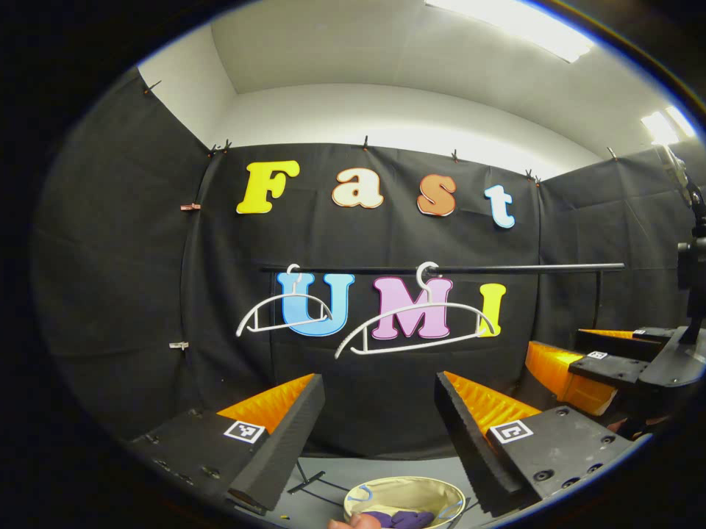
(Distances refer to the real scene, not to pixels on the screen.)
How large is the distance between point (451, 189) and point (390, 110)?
3.204 ft

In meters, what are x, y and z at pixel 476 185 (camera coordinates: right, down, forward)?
(0.649, -0.491, 1.074)

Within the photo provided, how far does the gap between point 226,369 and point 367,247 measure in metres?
0.96

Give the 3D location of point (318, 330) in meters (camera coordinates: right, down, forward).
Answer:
(-0.149, 0.312, 0.948)

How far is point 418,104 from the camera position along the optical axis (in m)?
1.42

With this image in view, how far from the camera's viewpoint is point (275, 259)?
1.00m

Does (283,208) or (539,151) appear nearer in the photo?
(283,208)

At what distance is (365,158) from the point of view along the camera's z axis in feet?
3.55

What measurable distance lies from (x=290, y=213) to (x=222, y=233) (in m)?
0.36

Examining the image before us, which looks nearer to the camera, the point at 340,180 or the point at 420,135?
the point at 340,180

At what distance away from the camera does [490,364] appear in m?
0.93

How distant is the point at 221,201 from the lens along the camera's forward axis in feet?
3.31

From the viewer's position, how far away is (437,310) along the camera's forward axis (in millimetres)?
949

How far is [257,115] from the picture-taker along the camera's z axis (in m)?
1.35

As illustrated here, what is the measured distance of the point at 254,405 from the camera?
0.09 metres

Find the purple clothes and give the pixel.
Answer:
[409,519]

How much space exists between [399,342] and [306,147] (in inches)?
45.99
